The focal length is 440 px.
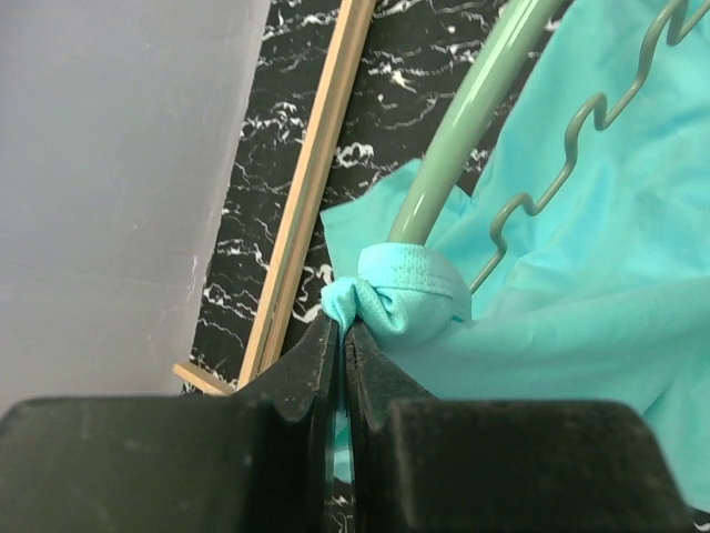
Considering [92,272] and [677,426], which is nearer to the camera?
[677,426]

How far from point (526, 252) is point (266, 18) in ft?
1.450

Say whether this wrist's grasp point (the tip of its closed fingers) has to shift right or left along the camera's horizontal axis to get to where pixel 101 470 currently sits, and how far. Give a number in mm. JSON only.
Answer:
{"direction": "left", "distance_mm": 16}

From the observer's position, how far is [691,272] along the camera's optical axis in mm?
265

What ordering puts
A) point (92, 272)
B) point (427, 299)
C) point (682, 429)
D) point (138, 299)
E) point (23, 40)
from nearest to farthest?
point (427, 299), point (682, 429), point (23, 40), point (92, 272), point (138, 299)

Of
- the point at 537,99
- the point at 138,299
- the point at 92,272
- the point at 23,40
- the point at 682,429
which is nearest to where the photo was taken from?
the point at 682,429

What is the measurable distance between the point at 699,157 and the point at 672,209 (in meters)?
0.035

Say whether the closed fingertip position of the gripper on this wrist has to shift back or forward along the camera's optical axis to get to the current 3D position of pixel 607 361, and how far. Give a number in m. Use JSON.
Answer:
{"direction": "forward", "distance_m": 0.099}

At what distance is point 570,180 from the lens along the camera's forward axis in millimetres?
338

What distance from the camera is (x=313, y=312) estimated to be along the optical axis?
45.9 cm

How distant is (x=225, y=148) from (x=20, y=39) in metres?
0.223

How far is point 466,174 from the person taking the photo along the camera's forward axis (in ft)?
1.278

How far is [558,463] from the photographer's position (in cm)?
3.1

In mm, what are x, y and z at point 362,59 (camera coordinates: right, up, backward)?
(16, 225, -464)

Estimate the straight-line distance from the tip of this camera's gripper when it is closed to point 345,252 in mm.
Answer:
293

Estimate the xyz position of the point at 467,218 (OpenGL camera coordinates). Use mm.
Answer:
(103, 44, -371)

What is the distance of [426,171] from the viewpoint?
12.6cm

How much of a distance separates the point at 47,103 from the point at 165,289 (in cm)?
23.0

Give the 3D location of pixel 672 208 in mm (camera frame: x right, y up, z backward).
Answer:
(212, 40, -280)

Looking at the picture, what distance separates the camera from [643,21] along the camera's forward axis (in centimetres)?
30.9

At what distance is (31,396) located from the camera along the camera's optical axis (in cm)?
44.3

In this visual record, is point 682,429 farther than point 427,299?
Yes

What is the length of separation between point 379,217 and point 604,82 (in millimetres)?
209

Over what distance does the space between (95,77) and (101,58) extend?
0.066ft

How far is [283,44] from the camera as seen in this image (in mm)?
529

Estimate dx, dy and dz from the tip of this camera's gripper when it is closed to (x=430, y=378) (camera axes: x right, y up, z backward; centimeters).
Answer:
(3.3, -2.1, -1.0)

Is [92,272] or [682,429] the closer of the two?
[682,429]
